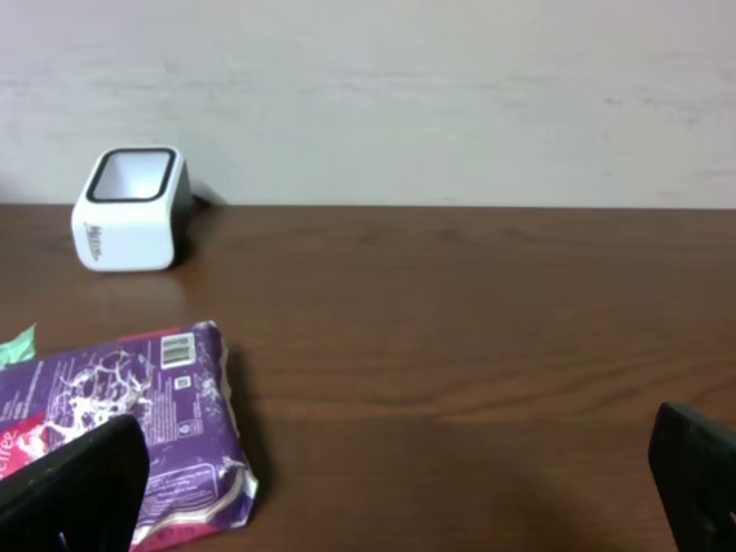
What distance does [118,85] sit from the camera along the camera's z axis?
54.0cm

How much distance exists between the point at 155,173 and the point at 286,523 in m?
0.365

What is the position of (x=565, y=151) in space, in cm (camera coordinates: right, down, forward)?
(22.3, -14.0, 55.4)

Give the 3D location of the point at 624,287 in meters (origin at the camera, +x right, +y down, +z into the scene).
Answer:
(0.228, 0.010, 0.434)

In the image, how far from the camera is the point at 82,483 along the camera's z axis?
7.6 centimetres

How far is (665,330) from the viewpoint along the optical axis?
38.0 cm

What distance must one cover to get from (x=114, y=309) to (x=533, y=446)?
0.346 meters

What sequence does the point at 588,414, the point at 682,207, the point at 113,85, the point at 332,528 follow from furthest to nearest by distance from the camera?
the point at 682,207 > the point at 113,85 > the point at 588,414 > the point at 332,528

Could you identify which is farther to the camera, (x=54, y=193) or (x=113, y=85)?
(x=54, y=193)

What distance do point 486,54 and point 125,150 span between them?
37.7 centimetres

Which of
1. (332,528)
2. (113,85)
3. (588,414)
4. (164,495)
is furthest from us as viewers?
(113,85)

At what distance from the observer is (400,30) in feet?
1.640

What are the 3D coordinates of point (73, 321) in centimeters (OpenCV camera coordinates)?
(-23.8, 3.7, 41.4)

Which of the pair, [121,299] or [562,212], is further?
[562,212]

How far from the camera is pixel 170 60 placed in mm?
526

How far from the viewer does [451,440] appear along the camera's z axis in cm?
29.7

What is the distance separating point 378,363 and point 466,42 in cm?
34.5

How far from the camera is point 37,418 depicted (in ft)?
0.812

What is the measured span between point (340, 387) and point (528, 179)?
363 millimetres

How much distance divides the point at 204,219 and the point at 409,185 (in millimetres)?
237

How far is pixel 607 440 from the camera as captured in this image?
11.52 inches

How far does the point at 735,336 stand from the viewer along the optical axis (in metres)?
0.371

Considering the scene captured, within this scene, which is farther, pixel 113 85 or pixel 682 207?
pixel 682 207
